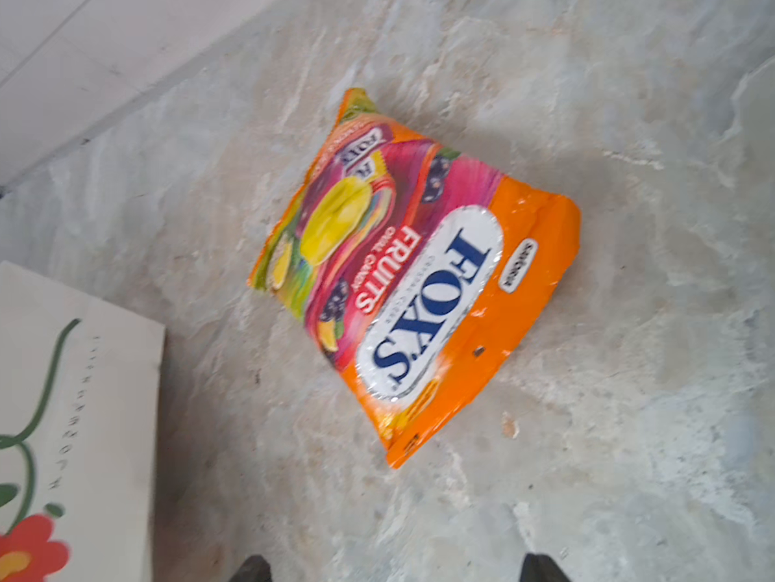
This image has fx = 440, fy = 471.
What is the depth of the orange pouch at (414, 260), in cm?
20.8
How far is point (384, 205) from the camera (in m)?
0.23
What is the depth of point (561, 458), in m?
0.20
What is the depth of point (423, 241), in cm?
21.2
